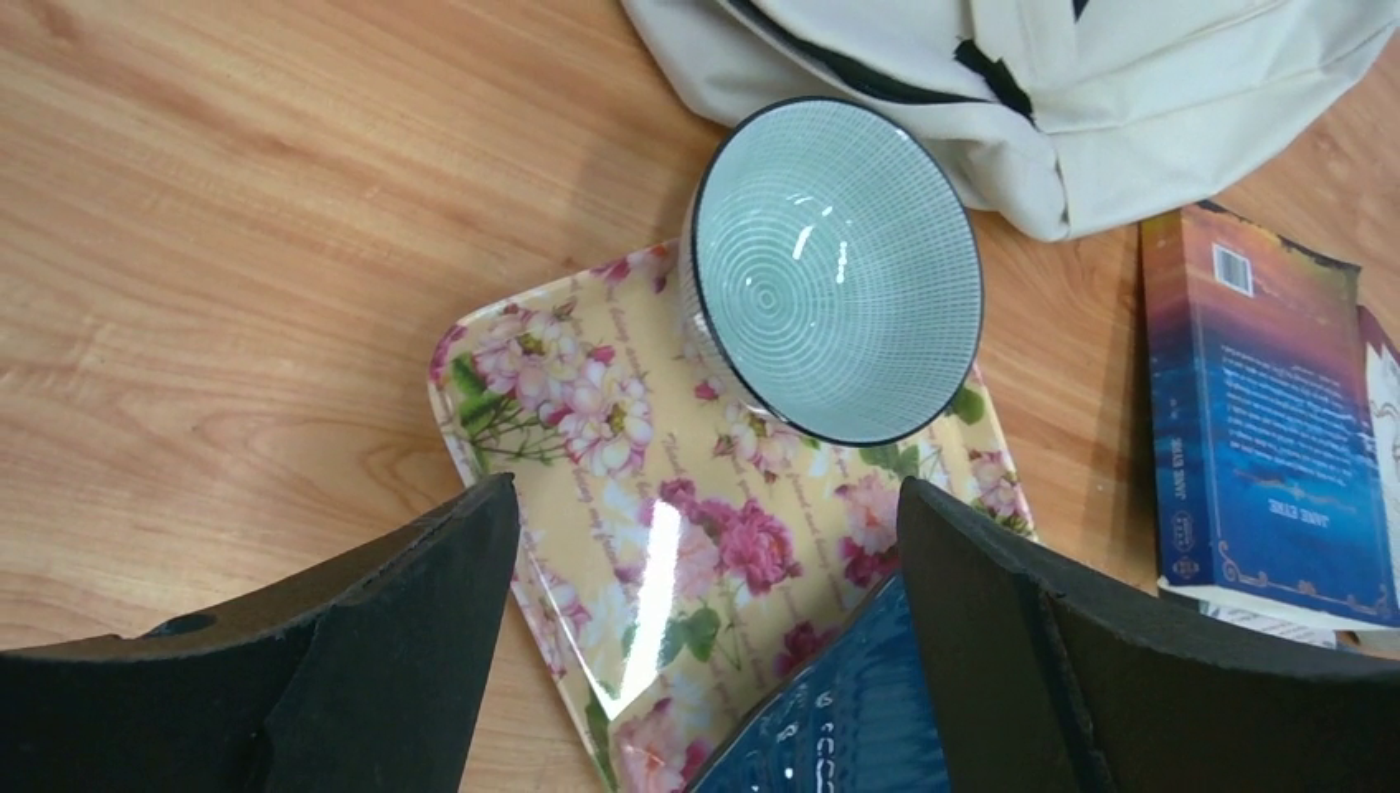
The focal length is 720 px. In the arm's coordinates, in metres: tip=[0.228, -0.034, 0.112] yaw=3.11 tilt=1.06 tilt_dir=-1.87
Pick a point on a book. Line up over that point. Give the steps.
Book: at (1270, 512)
Where the gripper would land: (574, 482)
Gap right in the picture ≈ 0.329 m
Gap up in the picture ≈ -0.011 m
Picture right, in the arm's axes = (cos(yaw), sin(yaw)) = (cos(3.11), sin(3.11)) = (-1.000, 0.032)
Picture up, in the arm's axes = (-sin(yaw), cos(yaw)) = (-0.032, -1.000)
Move = gap right × picture right + gap up × picture up = 0.329 × (-1.000, 0.032) + (-0.011) × (-0.032, -1.000) = (-0.329, 0.022) m
Target = tip + move = (0.228, -0.034) + (-0.329, 0.022) = (-0.101, -0.012) m
Length of the move = √((-0.329)² + 0.022²) = 0.330 m
Lined up to begin with (within 0.02 m)? 0.330 ≥ 0.02, so no
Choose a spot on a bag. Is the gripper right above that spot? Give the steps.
Bag: at (1095, 108)
Where the gripper would land: (574, 482)
Gap right in the picture ≈ 0.243 m
Gap up in the picture ≈ 0.184 m
Picture right, in the arm's axes = (cos(yaw), sin(yaw)) = (cos(3.11), sin(3.11)) = (-1.000, 0.032)
Picture up, in the arm's axes = (-sin(yaw), cos(yaw)) = (-0.032, -1.000)
Move = gap right × picture right + gap up × picture up = 0.243 × (-1.000, 0.032) + 0.184 × (-0.032, -1.000) = (-0.249, -0.176) m
Target = tip + move = (0.228, -0.034) + (-0.249, -0.176) = (-0.021, -0.210) m
Length of the move = √((-0.249)² + (-0.176)²) = 0.305 m
Lined up (within 0.02 m)? 0.305 ≥ 0.02, so no
